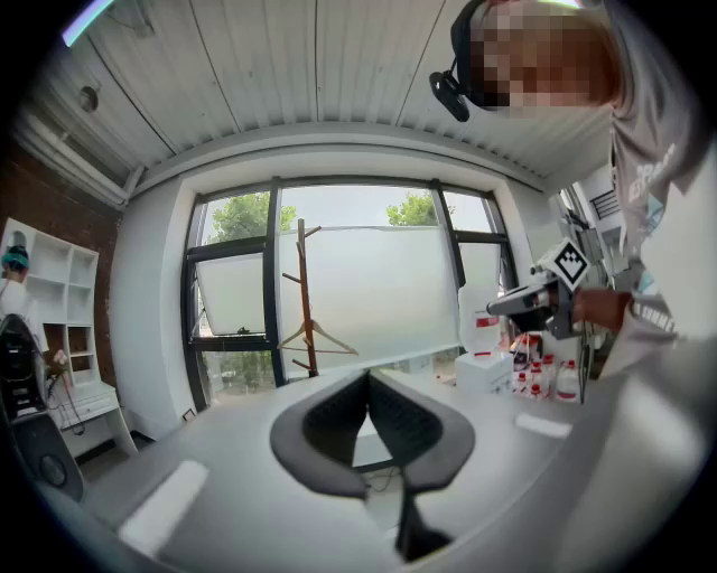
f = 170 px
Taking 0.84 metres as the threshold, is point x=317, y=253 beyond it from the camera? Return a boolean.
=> True
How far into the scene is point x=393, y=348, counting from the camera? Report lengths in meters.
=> Approx. 1.39 metres.
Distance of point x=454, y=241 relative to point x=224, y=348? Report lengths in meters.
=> Approx. 2.30 metres.
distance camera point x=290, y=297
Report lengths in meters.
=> Approx. 1.35 metres.
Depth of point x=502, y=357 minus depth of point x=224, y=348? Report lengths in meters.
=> Approx. -0.32 metres.
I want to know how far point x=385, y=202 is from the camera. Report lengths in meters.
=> Approx. 1.60 metres.
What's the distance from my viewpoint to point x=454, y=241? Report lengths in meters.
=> Approx. 1.52 metres.
